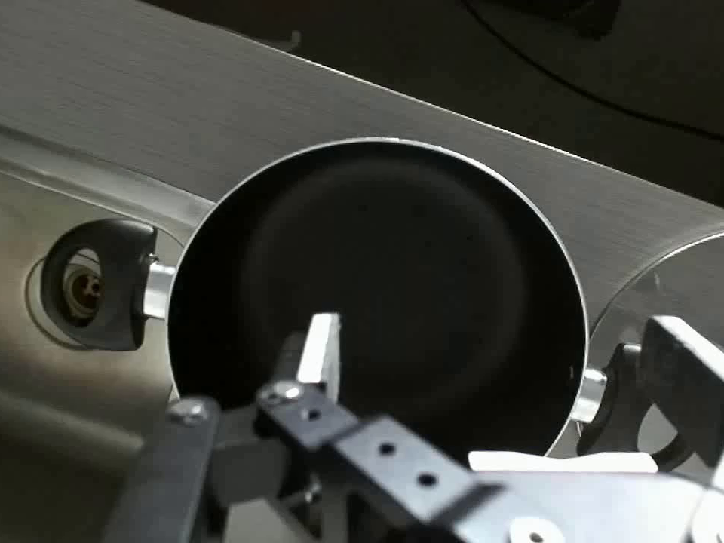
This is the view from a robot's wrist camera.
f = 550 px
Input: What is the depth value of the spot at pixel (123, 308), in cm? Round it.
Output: 33 centimetres.
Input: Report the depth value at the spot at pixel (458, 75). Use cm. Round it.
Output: 125 centimetres.
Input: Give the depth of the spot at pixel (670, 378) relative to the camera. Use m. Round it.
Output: 0.14 metres.
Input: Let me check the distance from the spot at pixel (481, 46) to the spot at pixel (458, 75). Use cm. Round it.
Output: 8 centimetres.
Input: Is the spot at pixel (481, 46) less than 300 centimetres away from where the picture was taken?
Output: Yes.
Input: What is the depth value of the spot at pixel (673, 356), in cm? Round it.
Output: 14 centimetres.
